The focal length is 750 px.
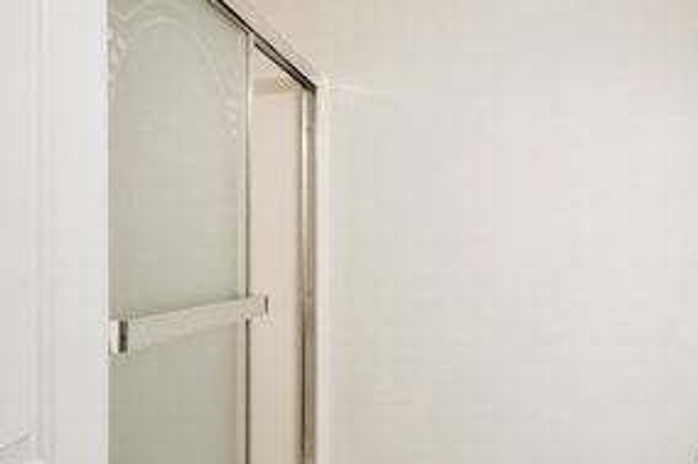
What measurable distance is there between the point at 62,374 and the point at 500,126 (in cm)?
184

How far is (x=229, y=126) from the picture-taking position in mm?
1634

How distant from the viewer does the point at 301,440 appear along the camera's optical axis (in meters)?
2.34

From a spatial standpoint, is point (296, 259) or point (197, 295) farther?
point (296, 259)

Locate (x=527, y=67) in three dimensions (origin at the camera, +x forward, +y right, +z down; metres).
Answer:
(2.38, 0.58, -0.53)

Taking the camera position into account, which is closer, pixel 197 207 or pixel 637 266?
pixel 197 207

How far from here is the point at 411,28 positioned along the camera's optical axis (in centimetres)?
246

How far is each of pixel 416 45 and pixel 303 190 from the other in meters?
0.60

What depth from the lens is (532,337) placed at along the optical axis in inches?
91.7

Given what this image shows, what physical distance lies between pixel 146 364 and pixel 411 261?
1.25 meters

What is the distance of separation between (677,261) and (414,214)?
33.8 inches

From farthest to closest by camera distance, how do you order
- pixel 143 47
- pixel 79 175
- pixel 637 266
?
1. pixel 637 266
2. pixel 143 47
3. pixel 79 175

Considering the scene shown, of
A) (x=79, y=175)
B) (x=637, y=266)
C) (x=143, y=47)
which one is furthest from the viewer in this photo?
(x=637, y=266)

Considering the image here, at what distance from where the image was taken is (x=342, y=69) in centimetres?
250

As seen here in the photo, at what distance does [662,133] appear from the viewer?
2283 mm

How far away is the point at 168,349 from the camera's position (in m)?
1.37

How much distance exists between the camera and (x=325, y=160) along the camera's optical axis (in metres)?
2.46

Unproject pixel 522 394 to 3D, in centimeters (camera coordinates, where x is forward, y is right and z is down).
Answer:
(233, 56, 53)

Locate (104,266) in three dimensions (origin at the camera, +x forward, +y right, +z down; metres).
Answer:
(0.88, -0.26, 0.04)

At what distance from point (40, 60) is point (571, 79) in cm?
191

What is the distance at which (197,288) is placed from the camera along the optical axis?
58.4 inches

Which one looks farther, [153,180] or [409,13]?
[409,13]

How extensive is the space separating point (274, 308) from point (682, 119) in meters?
1.40
